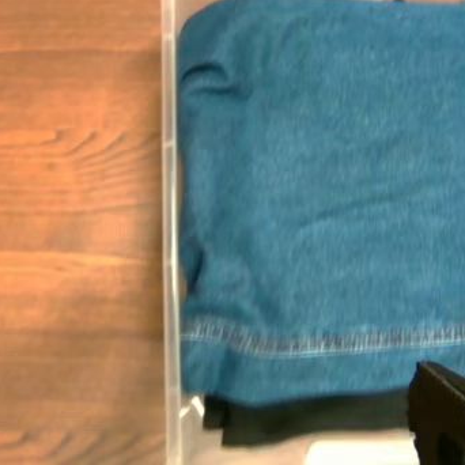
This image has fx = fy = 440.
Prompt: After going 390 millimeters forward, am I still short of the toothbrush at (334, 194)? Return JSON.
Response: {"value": null}

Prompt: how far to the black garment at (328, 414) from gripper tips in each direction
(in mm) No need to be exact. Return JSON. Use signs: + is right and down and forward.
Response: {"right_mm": 98, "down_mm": 195, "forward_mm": 155}

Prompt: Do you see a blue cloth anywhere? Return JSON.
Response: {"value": true}

